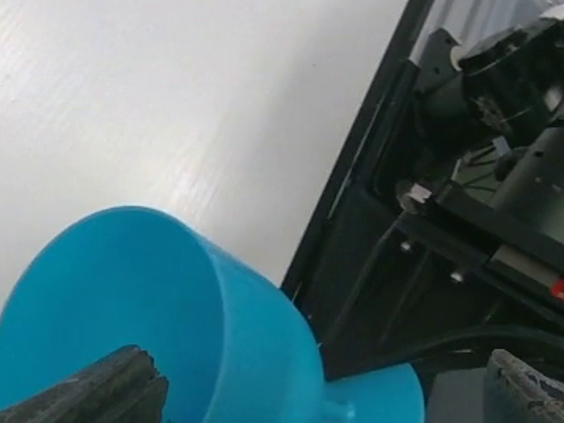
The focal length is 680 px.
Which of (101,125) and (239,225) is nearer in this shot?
(101,125)

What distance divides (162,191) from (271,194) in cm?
8.1

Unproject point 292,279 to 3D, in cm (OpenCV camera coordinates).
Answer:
(0.8, 4.7, 47.4)

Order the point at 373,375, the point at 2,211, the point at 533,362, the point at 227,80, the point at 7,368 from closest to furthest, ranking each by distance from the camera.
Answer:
the point at 7,368
the point at 533,362
the point at 373,375
the point at 2,211
the point at 227,80

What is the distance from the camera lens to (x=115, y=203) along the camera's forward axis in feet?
1.368

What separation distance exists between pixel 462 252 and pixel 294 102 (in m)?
0.257

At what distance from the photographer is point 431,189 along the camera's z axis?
11.95 inches

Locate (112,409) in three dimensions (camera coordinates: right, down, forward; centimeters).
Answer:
(-3.0, 3.5, 11.9)

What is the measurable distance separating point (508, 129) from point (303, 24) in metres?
0.178

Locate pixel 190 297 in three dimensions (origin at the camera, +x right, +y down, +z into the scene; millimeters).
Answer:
(-28, 28, 217)

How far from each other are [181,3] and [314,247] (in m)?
0.189

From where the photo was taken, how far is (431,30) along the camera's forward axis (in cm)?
63.1

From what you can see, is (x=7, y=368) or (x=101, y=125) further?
(x=101, y=125)

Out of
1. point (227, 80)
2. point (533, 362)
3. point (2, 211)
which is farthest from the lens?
point (227, 80)

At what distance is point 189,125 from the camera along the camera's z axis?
462mm

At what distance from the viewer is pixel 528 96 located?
1.539ft

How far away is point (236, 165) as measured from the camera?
0.473 metres

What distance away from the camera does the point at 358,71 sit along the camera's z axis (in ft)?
1.860

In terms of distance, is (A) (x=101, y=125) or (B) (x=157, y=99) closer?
(A) (x=101, y=125)

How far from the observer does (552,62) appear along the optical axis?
461 millimetres

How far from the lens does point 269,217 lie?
477mm

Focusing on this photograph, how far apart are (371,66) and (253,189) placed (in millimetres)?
174

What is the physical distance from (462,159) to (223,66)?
0.223 metres
